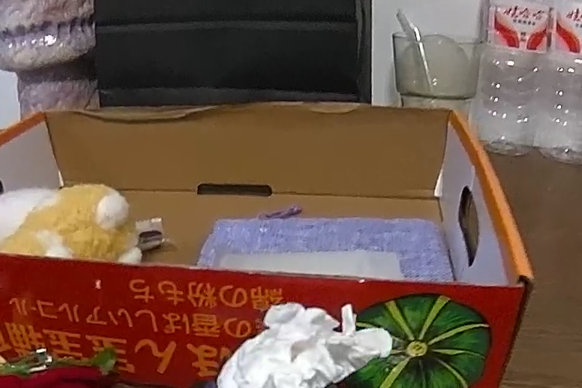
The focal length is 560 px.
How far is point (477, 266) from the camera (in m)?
0.255
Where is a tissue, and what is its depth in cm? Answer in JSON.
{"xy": [270, 381], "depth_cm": 12.3}
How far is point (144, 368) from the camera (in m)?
0.233
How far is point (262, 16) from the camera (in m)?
0.446
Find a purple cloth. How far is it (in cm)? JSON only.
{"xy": [420, 249], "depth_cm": 32.3}
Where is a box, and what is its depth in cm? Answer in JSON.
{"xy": [191, 168], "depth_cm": 42.8}
